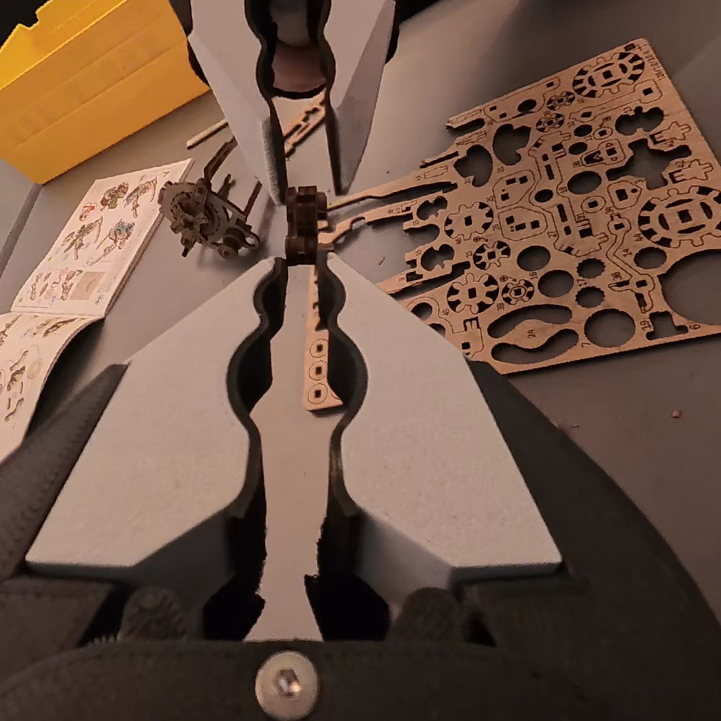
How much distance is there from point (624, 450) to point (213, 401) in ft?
0.499

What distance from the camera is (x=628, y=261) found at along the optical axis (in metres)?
0.217

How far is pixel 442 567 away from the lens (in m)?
0.068

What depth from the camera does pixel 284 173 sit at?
164 millimetres

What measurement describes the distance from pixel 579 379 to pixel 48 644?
18.9cm

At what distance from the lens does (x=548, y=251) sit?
0.771ft

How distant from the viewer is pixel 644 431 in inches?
7.54

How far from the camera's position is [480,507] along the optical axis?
0.075 meters

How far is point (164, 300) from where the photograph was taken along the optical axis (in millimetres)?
348

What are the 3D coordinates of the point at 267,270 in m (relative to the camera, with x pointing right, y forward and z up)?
(-0.022, 0.120, 0.021)

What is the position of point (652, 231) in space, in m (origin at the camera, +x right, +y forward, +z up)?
(0.112, 0.220, 0.052)

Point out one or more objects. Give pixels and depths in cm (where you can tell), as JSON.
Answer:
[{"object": "grey table", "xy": [708, 467], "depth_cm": 18.0}, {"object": "open instruction booklet", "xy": [79, 271], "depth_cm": 41.6}, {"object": "partly built model", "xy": [204, 215], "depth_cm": 30.4}, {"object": "laser-cut wooden sheet", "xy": [604, 222], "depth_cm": 22.9}, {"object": "holed wooden strip", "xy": [317, 355]}]

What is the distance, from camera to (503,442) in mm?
84
